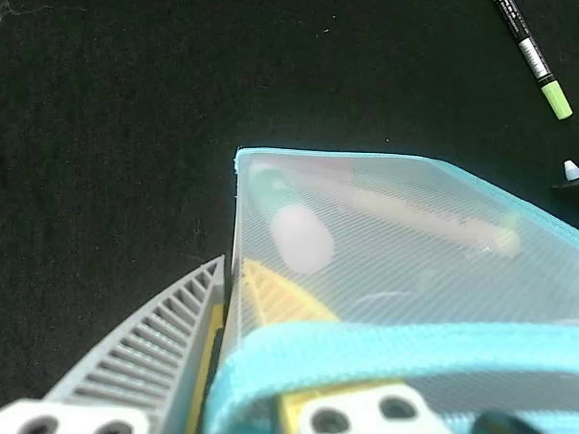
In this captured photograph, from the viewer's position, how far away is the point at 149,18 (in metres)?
0.280

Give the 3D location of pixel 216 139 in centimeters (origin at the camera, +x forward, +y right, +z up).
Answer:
(27.8, -4.7, 5.0)

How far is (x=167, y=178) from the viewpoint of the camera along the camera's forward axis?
27.2 cm

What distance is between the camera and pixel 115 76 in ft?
0.903

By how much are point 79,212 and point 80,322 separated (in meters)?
0.067

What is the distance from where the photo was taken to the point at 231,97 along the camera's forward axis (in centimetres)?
28.2

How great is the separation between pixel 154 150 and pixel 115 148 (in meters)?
0.024

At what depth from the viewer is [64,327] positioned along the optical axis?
0.856ft

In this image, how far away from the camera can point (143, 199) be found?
0.269 metres

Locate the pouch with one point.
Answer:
[380, 244]

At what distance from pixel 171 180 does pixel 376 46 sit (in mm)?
166

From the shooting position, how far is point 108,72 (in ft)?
0.903

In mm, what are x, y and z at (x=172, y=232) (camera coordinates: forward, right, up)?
(269, -73, -10)

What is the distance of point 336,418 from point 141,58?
26.8 cm

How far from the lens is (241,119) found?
0.282 metres
